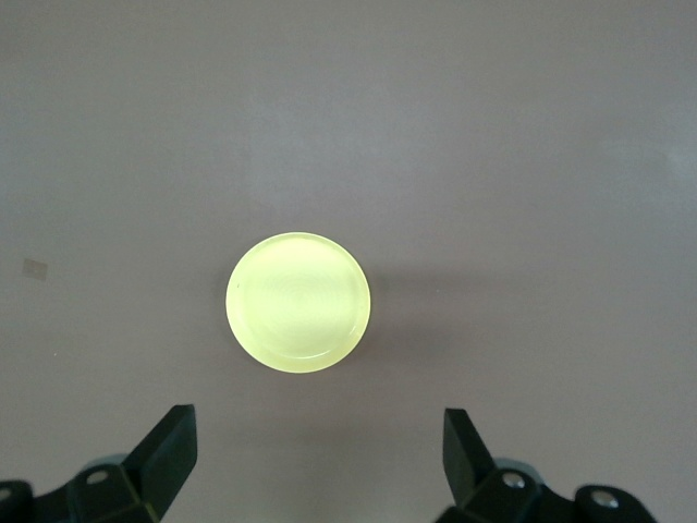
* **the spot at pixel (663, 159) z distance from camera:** 21.5 inches.
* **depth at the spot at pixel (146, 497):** 4.5 inches.
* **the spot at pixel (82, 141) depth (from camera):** 20.6 inches.
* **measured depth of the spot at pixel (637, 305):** 22.5 inches.
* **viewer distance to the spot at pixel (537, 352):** 22.7 inches.
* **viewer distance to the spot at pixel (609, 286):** 22.3 inches.
